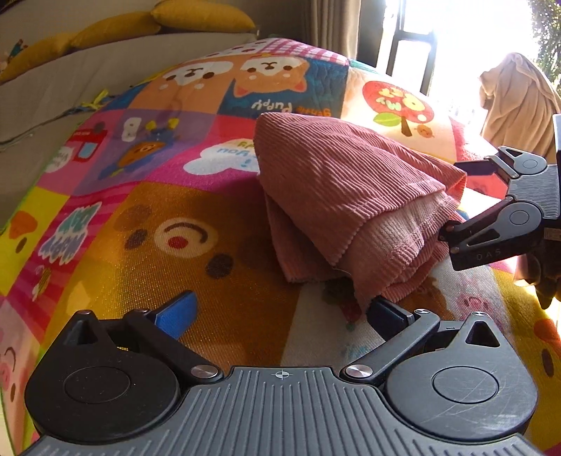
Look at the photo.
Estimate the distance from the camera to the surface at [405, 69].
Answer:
232.9 centimeters.
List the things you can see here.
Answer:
I can see a pink cloth, a colourful cartoon-print mat, black grippers, yellow cushions, a curtain and a bright window.
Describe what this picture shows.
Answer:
A black gripper is in front of a crumpled pink cloth on a colourful cartoon-print surface, with another black gripper reaching in from the right.
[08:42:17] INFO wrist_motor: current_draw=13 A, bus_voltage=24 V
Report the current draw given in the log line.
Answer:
The current draw is 13 A.
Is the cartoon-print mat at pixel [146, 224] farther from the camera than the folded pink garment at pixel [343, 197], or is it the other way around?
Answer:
The cartoon-print mat.
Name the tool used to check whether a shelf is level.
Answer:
A spirit level.
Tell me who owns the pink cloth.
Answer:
The photo can't show who owns the pink cloth.
